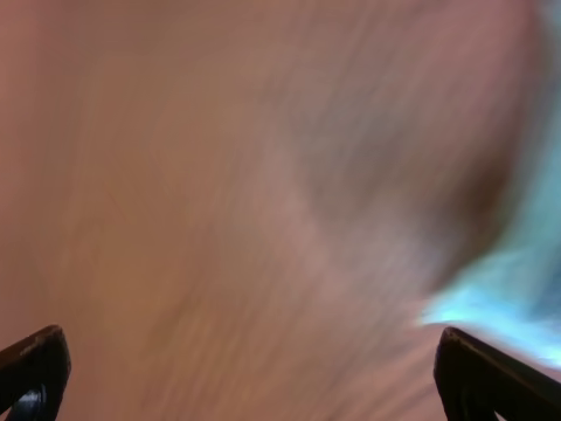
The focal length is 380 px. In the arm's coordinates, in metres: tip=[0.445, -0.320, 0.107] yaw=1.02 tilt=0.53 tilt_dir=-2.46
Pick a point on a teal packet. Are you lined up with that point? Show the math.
Teal packet: pixel (538, 296)
Going straight down, the gripper lands at: (355, 234)
Gap right in the image ≈ 0.074 m
Gap up in the image ≈ -0.014 m
Image right, in the arm's axes = (cos(yaw), sin(yaw)) = (cos(1.02), sin(1.02)) = (0.523, 0.852)
Image up, in the arm's axes = (-sin(yaw), cos(yaw)) = (-0.852, 0.523)
Move = gap right × image right + gap up × image up = 0.074 × (0.523, 0.852) + (-0.014) × (-0.852, 0.523) = (0.051, 0.056) m
Goal = tip + move = (0.445, -0.320) + (0.051, 0.056) = (0.496, -0.264) m
Length of the move = √(0.051² + 0.056²) = 0.076 m
Lined up (within 0.02 m)? 0.076 ≥ 0.02, so no
